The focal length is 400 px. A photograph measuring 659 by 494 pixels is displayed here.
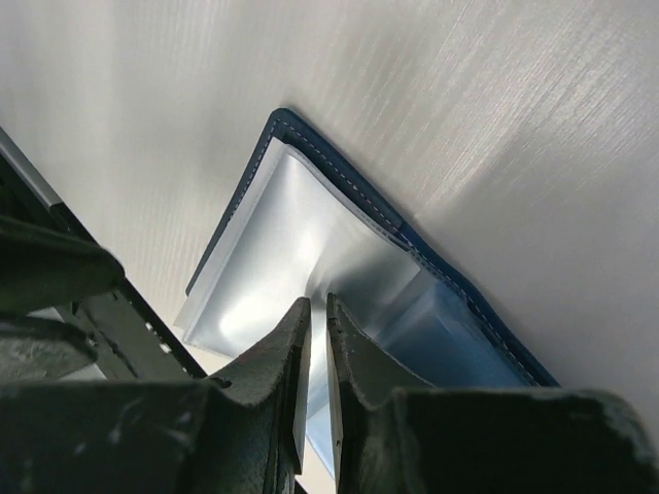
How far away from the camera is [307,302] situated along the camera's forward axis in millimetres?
138

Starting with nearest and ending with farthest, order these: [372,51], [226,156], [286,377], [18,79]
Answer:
[286,377]
[372,51]
[226,156]
[18,79]

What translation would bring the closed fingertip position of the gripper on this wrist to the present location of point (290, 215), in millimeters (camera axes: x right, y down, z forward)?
(-10, -33, -4)

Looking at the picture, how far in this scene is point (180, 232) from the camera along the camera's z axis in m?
0.202

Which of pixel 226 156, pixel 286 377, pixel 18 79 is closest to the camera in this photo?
pixel 286 377

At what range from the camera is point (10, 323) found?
3.80 inches

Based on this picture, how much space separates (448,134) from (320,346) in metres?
0.092

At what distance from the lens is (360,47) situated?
0.112 metres

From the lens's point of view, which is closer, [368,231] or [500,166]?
[500,166]

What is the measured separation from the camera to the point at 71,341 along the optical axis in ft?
0.338

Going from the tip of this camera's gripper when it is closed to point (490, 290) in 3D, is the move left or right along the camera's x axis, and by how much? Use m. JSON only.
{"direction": "right", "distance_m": 0.049}

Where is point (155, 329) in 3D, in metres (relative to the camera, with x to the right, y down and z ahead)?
(-0.113, 0.052, 0.261)

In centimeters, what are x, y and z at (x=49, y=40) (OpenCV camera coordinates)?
(-15.3, -11.5, 21.9)

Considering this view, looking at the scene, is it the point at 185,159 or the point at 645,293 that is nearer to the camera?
the point at 645,293

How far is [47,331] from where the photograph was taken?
100 mm

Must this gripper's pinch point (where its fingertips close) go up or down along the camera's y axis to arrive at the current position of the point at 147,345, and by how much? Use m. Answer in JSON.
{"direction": "down", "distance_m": 0.044}

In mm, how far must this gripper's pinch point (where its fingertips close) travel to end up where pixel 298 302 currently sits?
15

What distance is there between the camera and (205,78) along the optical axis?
15.4 centimetres

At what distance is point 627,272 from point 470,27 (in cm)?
6.8

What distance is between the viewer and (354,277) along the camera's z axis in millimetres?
138

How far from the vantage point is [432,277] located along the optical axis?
0.120 meters

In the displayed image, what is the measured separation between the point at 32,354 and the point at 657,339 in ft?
0.492

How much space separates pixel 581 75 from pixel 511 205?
32 mm

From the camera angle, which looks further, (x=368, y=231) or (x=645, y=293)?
(x=368, y=231)

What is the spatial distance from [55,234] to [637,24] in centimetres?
15.1

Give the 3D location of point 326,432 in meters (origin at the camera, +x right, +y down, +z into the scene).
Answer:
(-0.001, 0.074, 0.164)

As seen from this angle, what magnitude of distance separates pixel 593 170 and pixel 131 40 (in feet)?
0.606
